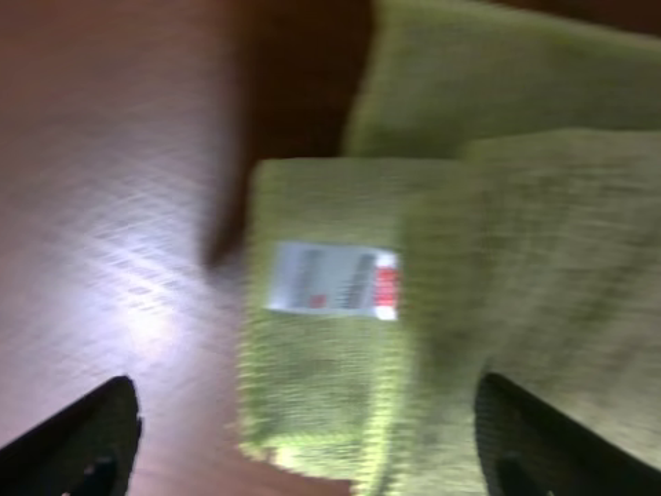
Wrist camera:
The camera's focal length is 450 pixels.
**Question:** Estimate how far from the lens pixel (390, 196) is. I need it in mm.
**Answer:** Approx. 96 mm.

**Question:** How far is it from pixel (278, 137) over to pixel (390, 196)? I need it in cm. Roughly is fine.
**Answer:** Approx. 3 cm.

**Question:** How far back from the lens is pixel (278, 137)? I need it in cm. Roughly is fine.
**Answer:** Approx. 10 cm.

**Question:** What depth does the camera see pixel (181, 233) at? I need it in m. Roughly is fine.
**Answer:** Approx. 0.11 m.

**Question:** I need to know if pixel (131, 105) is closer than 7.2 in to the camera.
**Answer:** Yes.

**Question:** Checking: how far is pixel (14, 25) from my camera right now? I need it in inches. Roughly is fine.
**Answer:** Approx. 4 in.

